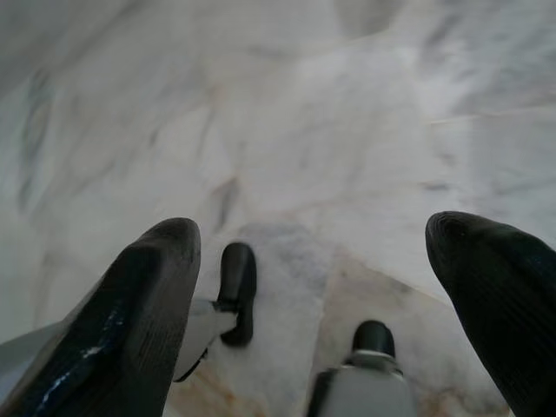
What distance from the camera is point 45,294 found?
0.87 m

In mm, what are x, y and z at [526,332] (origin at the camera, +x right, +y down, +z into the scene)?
(46, 24, 64)

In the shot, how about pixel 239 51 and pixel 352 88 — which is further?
pixel 239 51

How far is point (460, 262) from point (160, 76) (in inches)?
36.63

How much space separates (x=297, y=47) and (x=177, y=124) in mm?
339

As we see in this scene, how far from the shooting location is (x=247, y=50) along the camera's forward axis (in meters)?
0.86

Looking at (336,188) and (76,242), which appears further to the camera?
(76,242)

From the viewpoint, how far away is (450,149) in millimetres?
654

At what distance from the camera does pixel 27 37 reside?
3.262 ft

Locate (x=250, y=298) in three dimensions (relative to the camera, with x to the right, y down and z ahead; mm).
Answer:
(-47, 180, 667)

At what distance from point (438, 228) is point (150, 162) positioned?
0.83 meters

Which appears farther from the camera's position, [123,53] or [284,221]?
[123,53]

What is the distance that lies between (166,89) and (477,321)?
2.993 ft

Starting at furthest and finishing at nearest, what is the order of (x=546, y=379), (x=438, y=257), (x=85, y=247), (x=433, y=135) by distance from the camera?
(x=85, y=247), (x=433, y=135), (x=438, y=257), (x=546, y=379)

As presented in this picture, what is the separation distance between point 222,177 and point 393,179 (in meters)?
0.35

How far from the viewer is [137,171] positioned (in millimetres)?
849

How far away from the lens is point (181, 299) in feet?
0.28

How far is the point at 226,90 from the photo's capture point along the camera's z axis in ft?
2.75

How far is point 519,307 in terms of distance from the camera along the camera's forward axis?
65 millimetres

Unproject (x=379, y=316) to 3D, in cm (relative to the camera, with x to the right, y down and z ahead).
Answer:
(18.8, 20.4, 63.3)

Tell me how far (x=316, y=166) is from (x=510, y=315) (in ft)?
2.13

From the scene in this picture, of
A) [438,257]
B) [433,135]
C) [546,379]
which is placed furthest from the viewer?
[433,135]

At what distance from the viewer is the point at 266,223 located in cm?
71.3
